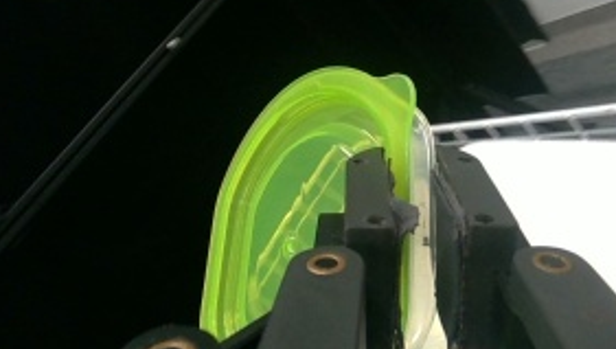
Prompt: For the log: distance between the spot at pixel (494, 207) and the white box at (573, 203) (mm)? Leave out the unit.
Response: 108

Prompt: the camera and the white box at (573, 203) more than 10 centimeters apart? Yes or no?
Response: yes

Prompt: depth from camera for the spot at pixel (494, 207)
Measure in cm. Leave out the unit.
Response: 8.2

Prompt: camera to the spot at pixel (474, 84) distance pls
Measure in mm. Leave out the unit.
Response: 1533

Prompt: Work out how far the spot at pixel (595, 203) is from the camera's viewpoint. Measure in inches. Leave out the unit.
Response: 6.3

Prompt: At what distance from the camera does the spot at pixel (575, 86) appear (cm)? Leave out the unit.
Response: 148.9

